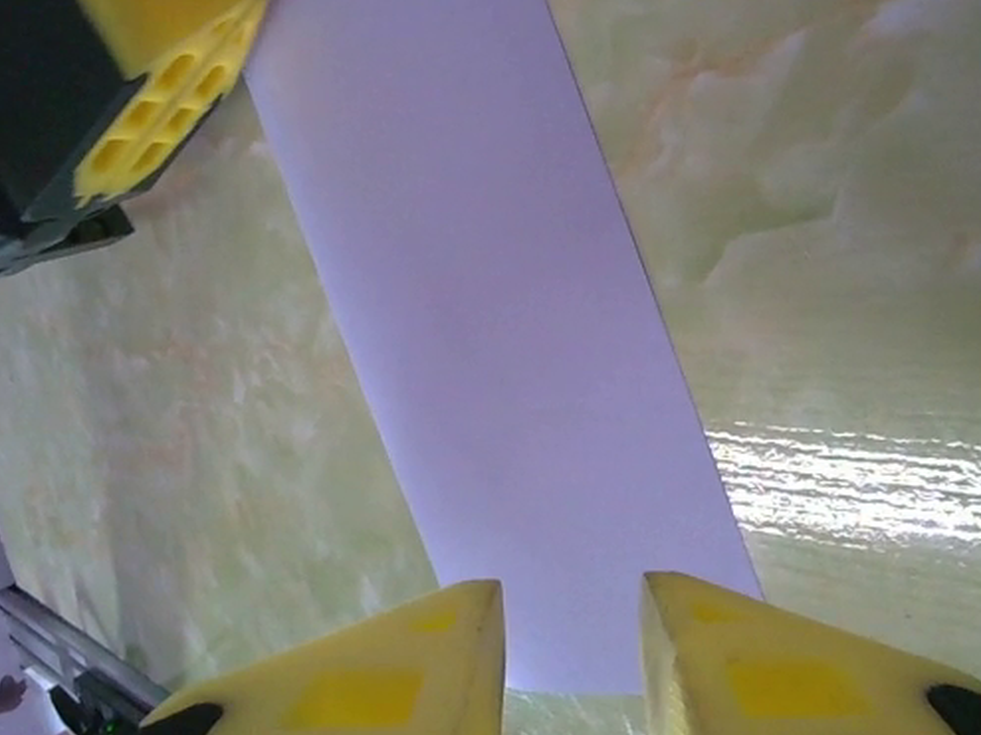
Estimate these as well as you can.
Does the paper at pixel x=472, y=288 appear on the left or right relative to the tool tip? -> left
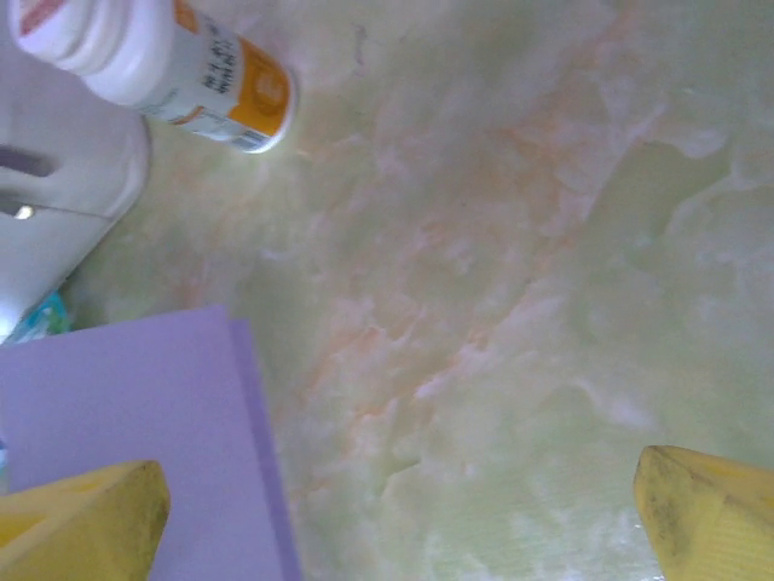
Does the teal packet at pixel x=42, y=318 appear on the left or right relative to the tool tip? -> left
